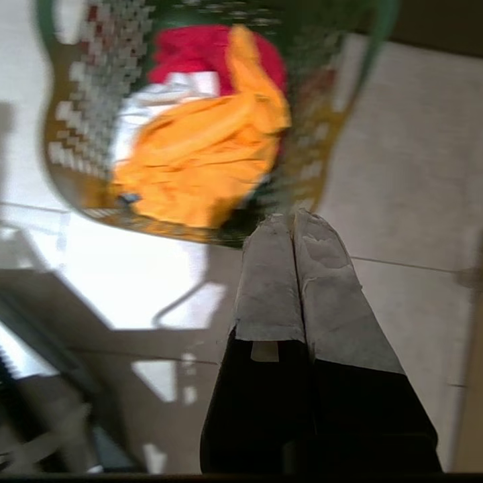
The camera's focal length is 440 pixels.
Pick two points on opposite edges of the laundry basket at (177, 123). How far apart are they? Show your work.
True size ~ 27.0 cm
Edge pixels: (45, 123), (344, 123)
Size in pixels = 344 - 45 = 299 px
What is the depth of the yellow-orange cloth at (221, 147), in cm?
56.6
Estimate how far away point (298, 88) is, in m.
0.565
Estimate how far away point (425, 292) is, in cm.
76.2
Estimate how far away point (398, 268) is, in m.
0.753
